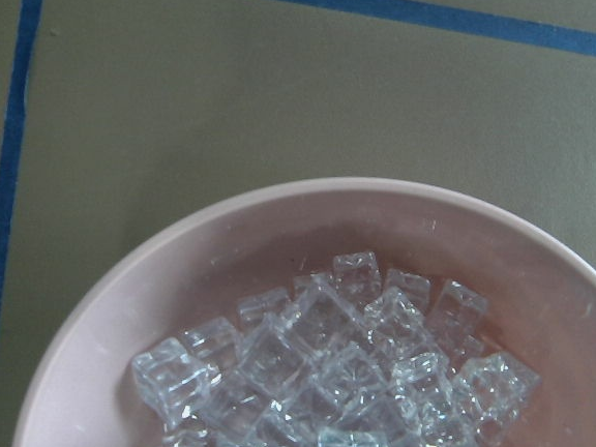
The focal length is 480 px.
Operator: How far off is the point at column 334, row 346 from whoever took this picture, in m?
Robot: 0.191 m.
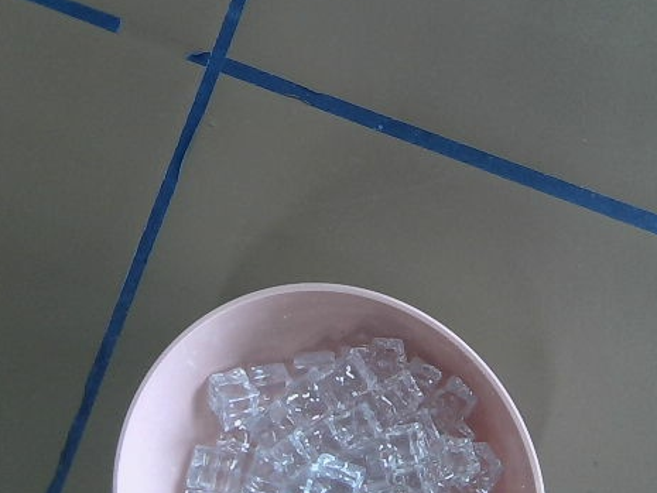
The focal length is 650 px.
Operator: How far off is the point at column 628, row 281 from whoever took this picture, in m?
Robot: 0.350 m.
